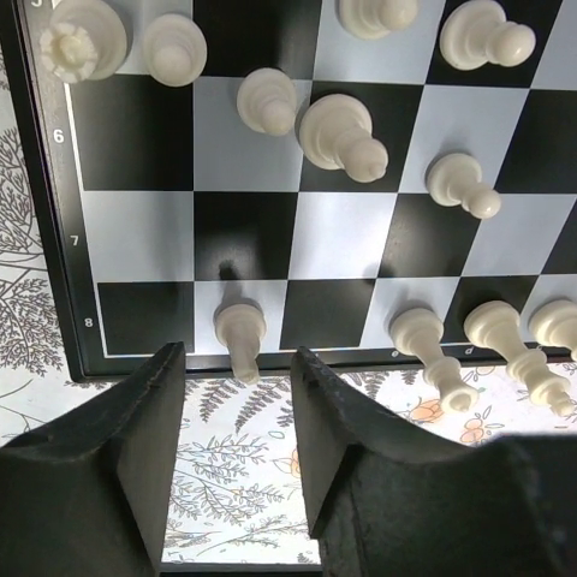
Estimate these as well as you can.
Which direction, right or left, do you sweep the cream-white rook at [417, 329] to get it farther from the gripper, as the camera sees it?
right
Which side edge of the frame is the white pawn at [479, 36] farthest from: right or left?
left
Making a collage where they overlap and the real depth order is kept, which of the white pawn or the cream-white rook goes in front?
the white pawn
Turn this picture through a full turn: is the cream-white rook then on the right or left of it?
right
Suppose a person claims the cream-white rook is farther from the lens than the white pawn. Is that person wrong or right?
right
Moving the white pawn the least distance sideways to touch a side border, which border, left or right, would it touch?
right
